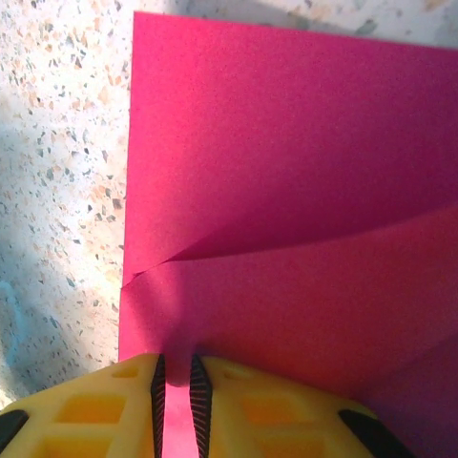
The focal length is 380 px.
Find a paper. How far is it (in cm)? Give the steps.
Pixel: (302, 205)
Edges: (300, 380), (316, 35)
Size in the image = sqrt((316 - 300)^2 + (380 - 35)^2) = 345 px
Real size: about 5.9 cm
Depth = focal length * real size / size in the image = 380 * 5.9 / 345 = 6.5 cm
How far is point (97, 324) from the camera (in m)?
0.118
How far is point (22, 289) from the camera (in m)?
0.148
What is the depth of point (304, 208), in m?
0.060
